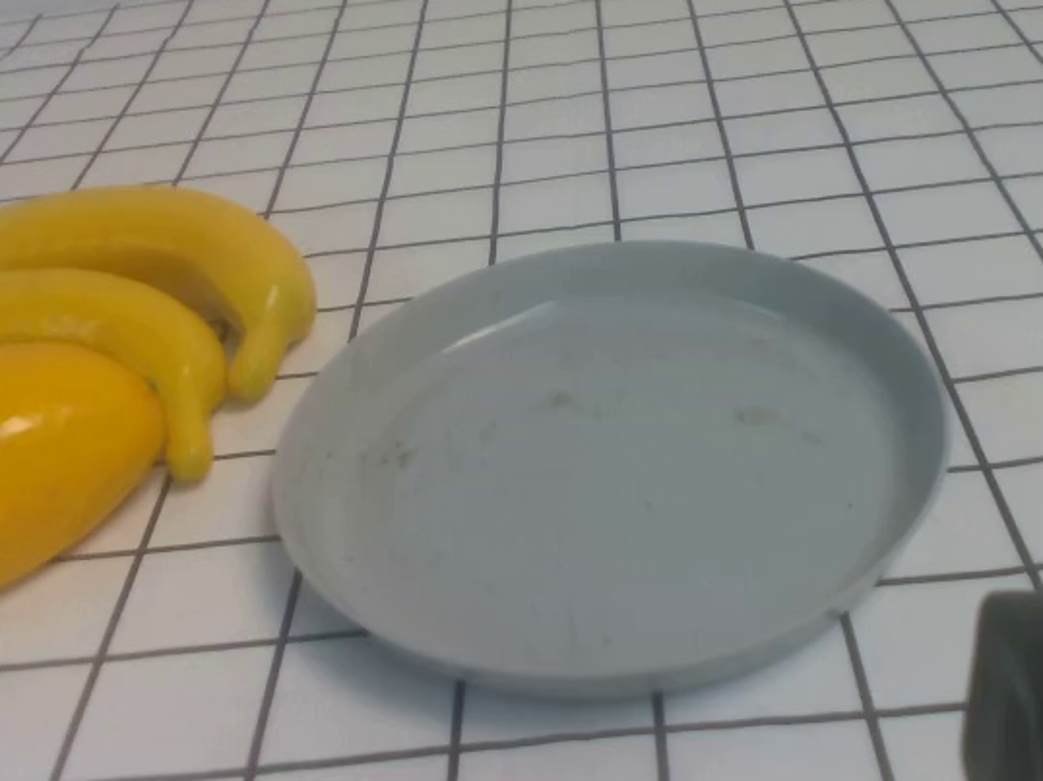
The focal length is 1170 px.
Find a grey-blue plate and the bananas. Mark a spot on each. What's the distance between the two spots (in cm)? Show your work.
Grey-blue plate: pixel (603, 458), depth ≈ 35.4 cm
Bananas: pixel (175, 247), depth ≈ 42.7 cm
Gap across the image ≈ 17.3 cm
Depth gap = 42.7 - 35.4 = 7.3 cm
Straight-line distance = √(gap across the image² + depth gap²) = √(17.3² + 7.3²) = 18.8 cm
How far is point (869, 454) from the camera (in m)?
0.341
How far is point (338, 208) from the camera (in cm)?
49.7
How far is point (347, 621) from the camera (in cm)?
31.8
